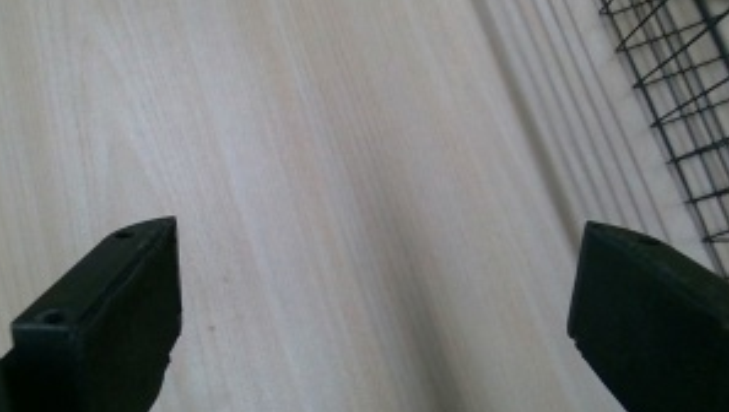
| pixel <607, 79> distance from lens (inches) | 7.2 |
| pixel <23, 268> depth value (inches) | 7.4 |
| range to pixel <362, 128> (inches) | 7.4 |
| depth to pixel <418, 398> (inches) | 6.8 |
